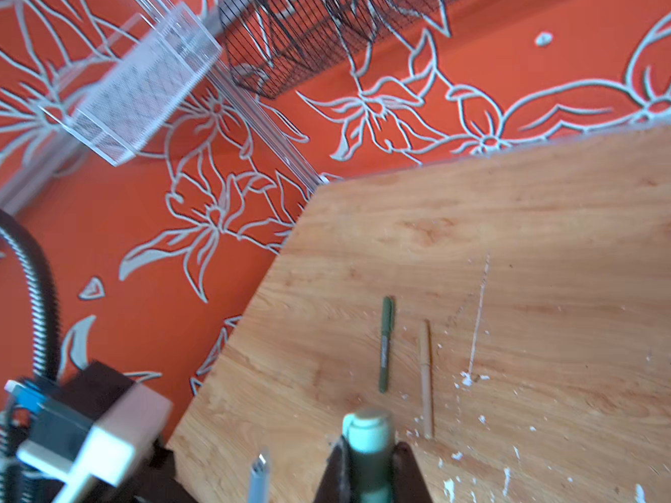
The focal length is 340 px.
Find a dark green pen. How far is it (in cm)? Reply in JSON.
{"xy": [386, 346], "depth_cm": 48.3}
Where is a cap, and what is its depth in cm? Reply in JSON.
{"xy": [368, 434], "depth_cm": 8.6}
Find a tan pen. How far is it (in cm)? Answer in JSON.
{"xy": [427, 378], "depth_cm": 41.9}
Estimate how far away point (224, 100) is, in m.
0.782
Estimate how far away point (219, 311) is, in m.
0.790
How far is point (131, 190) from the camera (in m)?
0.660
